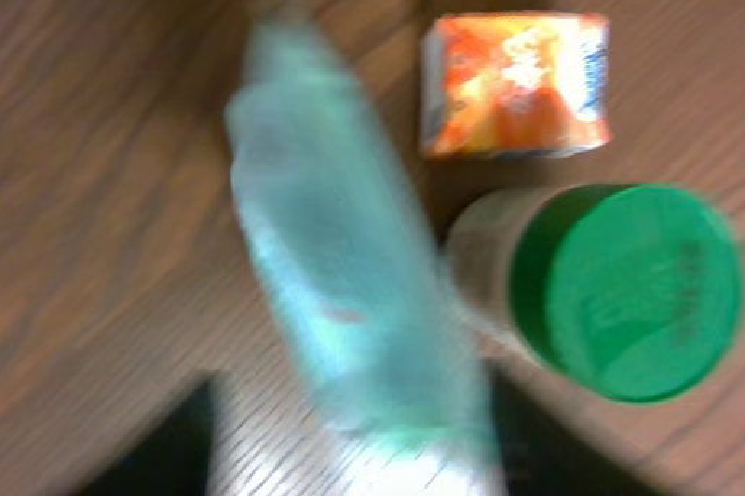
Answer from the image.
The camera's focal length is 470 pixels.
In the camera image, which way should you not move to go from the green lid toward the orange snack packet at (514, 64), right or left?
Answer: right
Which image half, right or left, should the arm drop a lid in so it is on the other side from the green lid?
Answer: left
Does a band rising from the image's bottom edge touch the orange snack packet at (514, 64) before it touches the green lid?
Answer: no
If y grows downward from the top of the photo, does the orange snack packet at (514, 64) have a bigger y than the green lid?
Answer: no
